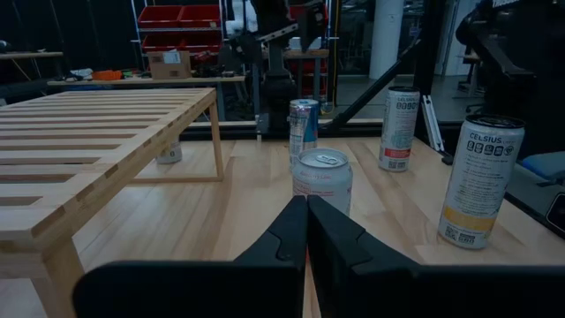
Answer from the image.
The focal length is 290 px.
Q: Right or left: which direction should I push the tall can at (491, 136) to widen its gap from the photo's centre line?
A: right
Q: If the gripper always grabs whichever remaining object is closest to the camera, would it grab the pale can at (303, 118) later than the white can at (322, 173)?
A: yes
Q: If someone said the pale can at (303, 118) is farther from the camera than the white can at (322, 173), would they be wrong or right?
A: right
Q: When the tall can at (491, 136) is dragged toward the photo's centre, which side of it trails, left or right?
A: right
